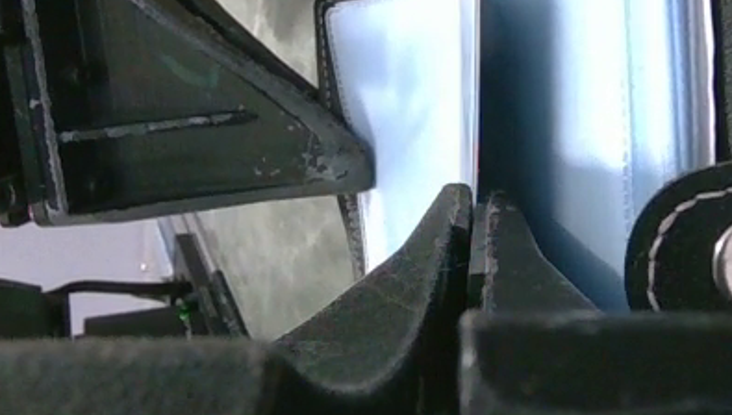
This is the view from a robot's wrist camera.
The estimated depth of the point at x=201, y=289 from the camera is 50.1 centimeters.
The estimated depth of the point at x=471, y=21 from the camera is 16.2 centimeters.
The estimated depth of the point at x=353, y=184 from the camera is 22.5 centimeters.
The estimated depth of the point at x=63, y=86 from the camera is 22.4 centimeters.
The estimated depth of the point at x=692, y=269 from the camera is 8.4 centimeters.
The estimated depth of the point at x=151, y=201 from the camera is 23.2 centimeters.
